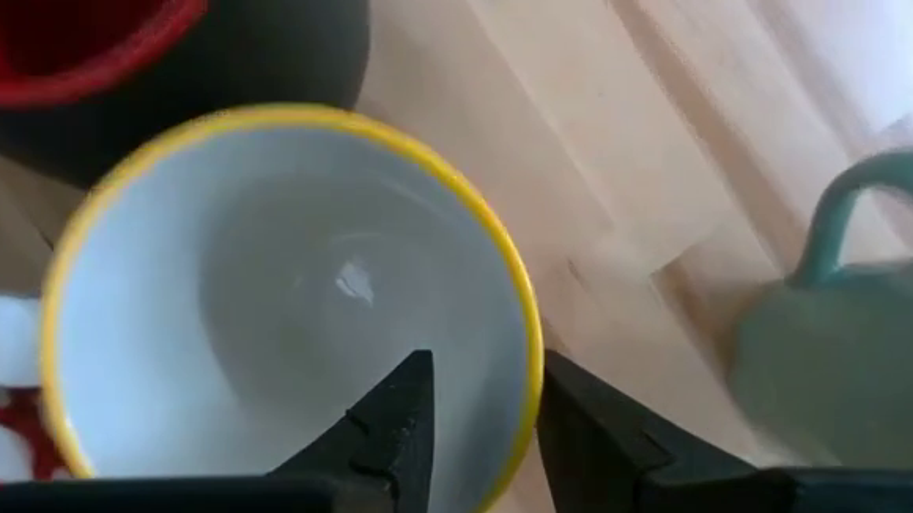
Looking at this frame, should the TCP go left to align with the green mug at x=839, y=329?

nope

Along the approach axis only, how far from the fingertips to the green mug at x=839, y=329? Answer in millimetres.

about 31 millimetres

